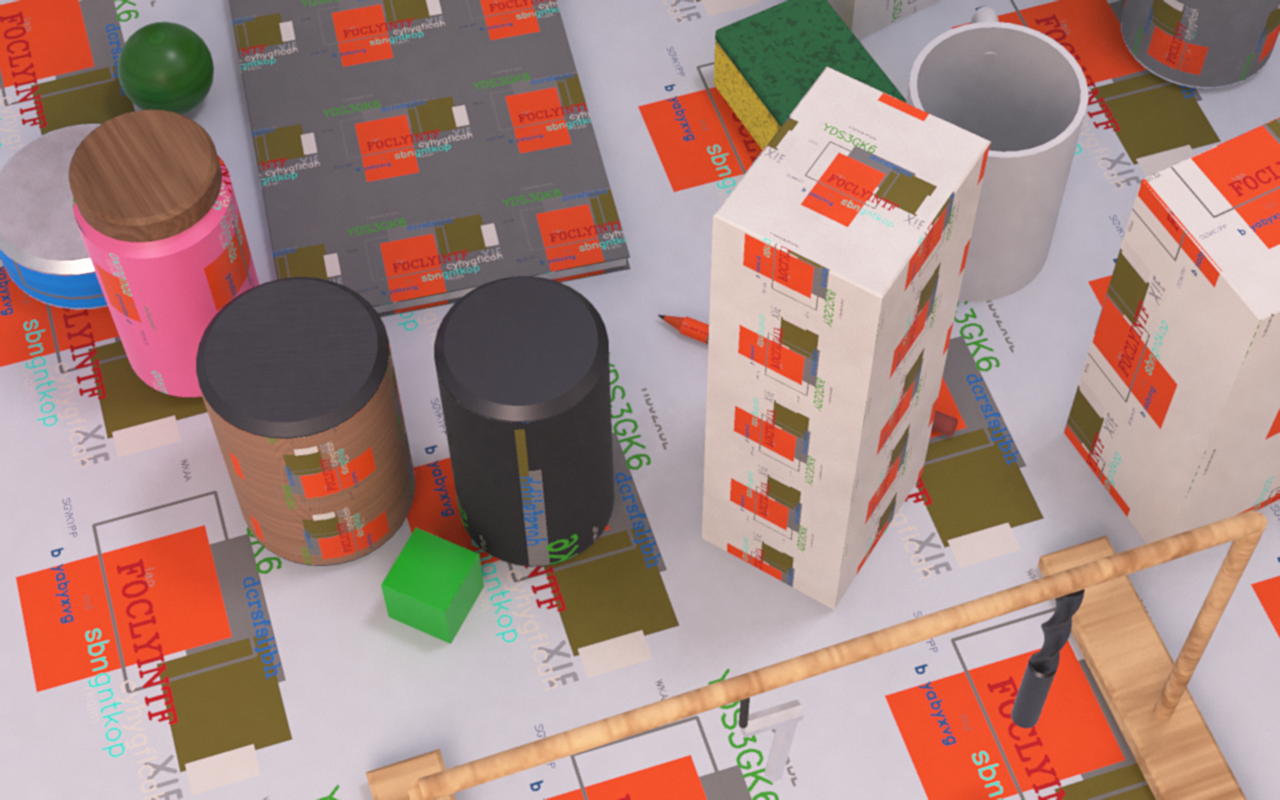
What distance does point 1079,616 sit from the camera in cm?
85.1

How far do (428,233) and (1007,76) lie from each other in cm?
26.8

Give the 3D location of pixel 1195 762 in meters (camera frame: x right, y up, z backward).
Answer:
(0.215, -0.140, -0.817)

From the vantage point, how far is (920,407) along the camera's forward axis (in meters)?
0.826

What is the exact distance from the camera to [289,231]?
3.153 ft

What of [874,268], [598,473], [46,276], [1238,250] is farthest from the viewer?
[46,276]

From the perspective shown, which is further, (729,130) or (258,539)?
(729,130)

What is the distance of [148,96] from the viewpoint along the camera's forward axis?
0.982m

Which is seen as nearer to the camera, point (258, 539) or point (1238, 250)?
point (1238, 250)

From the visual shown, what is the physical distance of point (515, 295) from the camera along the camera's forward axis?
803 mm

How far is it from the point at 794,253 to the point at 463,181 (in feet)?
1.051

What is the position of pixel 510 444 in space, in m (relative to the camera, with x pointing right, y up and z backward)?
(-0.049, -0.017, -0.792)

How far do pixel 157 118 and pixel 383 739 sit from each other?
264mm

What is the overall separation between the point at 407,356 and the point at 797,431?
0.756 feet

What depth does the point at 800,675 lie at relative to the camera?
668 mm

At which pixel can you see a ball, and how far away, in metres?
[166,68], 0.976 metres

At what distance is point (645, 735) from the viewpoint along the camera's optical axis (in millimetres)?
837

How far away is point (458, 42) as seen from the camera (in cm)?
102.2
